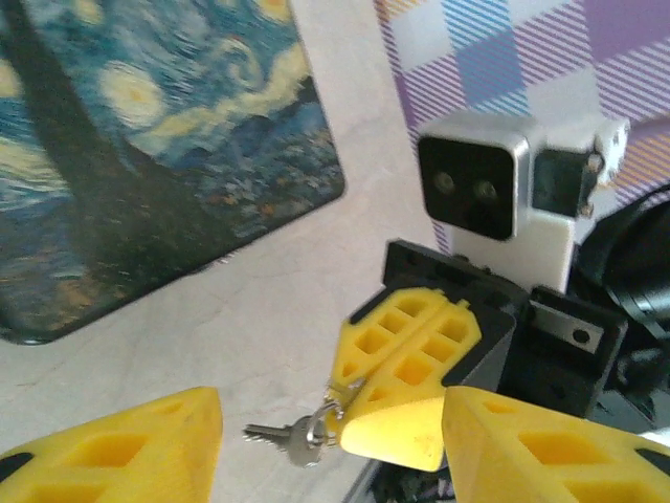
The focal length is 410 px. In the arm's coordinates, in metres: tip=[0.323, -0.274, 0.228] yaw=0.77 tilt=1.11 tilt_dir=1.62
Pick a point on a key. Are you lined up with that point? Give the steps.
Key: pixel (274, 433)
Spot straight below the gripper: (14, 391)
Gap right in the picture ≈ 0.031 m
Gap up in the picture ≈ -0.012 m
Picture right, in the arm's axes = (cos(yaw), sin(yaw)) = (cos(0.77), sin(0.77)) = (0.718, 0.696)
Picture up, in the arm's axes = (-sin(yaw), cos(yaw)) = (-0.696, 0.718)
Move = gap right * picture right + gap up * picture up = 0.031 * (0.718, 0.696) + (-0.012) * (-0.696, 0.718) = (0.031, 0.013) m
Target = tip + move = (0.323, -0.274) + (0.031, 0.013) = (0.354, -0.261) m
Distance to move = sqrt(0.031^2 + 0.013^2) = 0.034 m
Lined up (within 0.02 m)? 0.034 >= 0.02, so no
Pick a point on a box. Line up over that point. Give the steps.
Box: pixel (157, 157)
Spot straight below the gripper: (14, 391)
Gap right in the picture ≈ 0.013 m
Gap up in the picture ≈ 0.110 m
Picture right, in the arm's axes = (cos(yaw), sin(yaw)) = (cos(0.77), sin(0.77)) = (0.718, 0.696)
Picture up, in the arm's axes = (-sin(yaw), cos(yaw)) = (-0.696, 0.718)
Move = gap right * picture right + gap up * picture up = 0.013 * (0.718, 0.696) + 0.110 * (-0.696, 0.718) = (-0.067, 0.088) m
Target = tip + move = (0.323, -0.274) + (-0.067, 0.088) = (0.256, -0.186) m
Distance to move = sqrt((-0.067)^2 + 0.088^2) = 0.111 m
Lined up before the move (within 0.02 m)? 0.111 >= 0.02, so no
